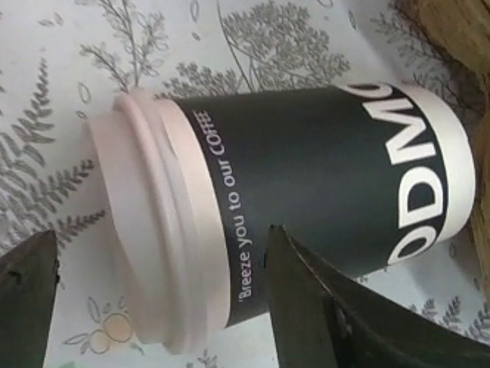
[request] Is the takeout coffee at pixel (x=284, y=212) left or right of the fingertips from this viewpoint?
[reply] right
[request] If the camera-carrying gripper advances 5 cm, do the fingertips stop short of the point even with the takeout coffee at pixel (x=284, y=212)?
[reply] No.
